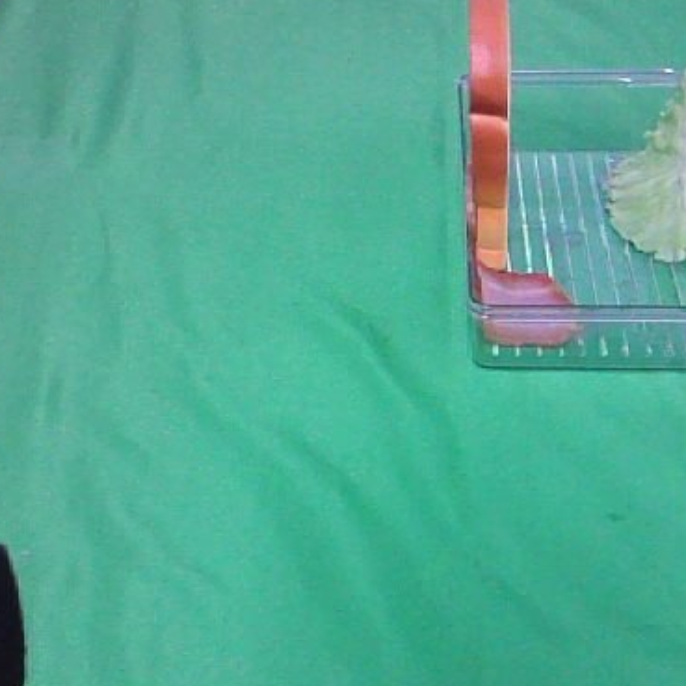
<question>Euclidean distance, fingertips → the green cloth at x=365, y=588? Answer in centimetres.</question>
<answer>27.1cm, roughly.</answer>
